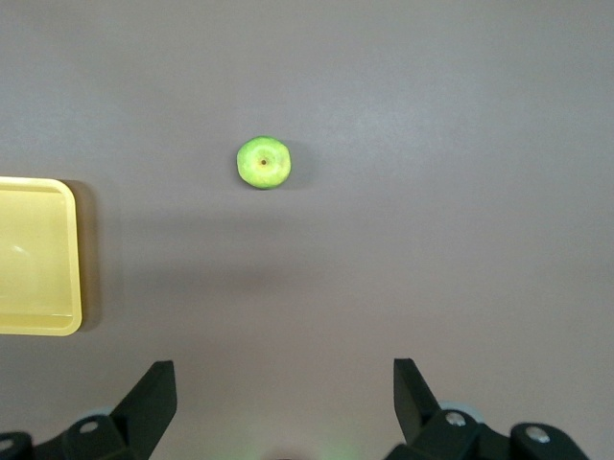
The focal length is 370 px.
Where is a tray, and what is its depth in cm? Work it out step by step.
Pixel: (39, 253)
Endpoints: (40, 178), (40, 334)
Span in the image = 334 − 178 = 156 px
Physical span ≈ 26.2 cm
Depth = focal length × physical span ÷ span in the image = 370 × 26.2 ÷ 156 = 62.1 cm
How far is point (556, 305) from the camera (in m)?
0.643
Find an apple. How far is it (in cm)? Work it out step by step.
Pixel: (263, 158)
Endpoints: (237, 162), (291, 162)
Span in the image = 291 − 237 = 54 px
Physical span ≈ 7.8 cm
Depth = focal length × physical span ÷ span in the image = 370 × 7.8 ÷ 54 = 53.4 cm
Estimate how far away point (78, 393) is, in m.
0.673
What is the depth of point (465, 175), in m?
0.603
